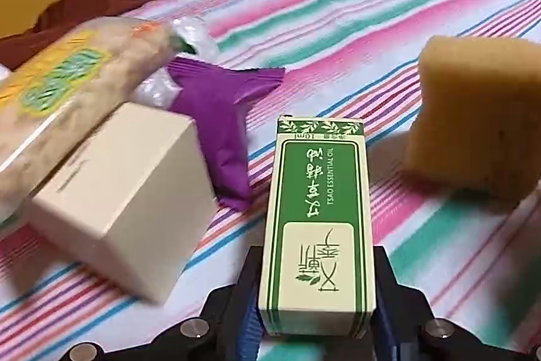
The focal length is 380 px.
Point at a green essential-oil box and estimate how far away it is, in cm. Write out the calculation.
Pixel: (318, 219)
Endpoints: (264, 224), (371, 232)
Size in the image = sqrt((371 - 264)^2 + (232 - 224)^2) = 107 px
Actual size ≈ 3.0 cm
Distance = focal length * actual size / size in the image = 380 * 3.0 / 107 = 10.7 cm
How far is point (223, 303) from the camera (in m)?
0.088
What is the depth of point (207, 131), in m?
0.142
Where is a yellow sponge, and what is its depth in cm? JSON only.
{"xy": [492, 115], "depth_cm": 12.3}
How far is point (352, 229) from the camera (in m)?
0.103
